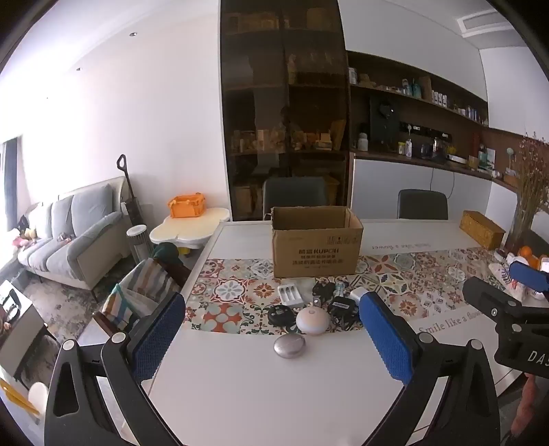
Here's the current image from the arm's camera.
Is the cardboard box at x=315, y=242 supposed to come closer to the camera or go farther from the camera to get to the orange crate at x=182, y=206?
=> Farther
Which direction, right or left, would a robot push the orange crate at x=182, y=206 to get it to the cardboard box at x=315, y=242?
=> Right
Is the cardboard box at x=315, y=242 narrower than a width of 400 mm? Yes or no?
=> Yes
